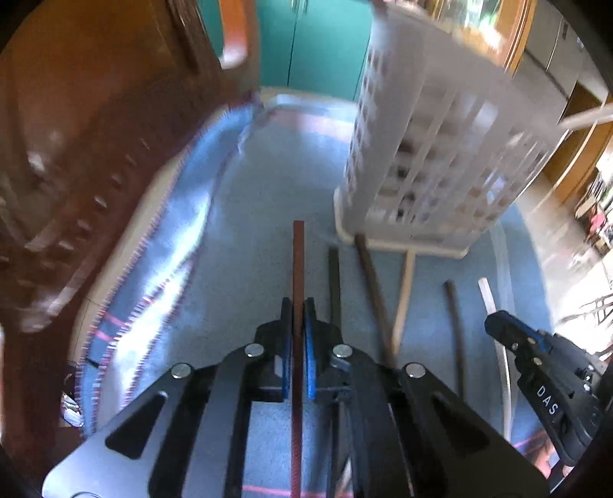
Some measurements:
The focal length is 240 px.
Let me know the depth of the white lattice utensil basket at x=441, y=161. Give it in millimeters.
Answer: 112
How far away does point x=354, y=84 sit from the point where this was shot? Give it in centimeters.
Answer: 115.2
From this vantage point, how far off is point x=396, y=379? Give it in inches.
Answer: 2.6
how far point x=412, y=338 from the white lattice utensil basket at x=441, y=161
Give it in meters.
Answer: 0.116
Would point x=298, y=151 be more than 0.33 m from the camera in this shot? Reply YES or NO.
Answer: NO
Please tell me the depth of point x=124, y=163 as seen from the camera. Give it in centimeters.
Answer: 8.7
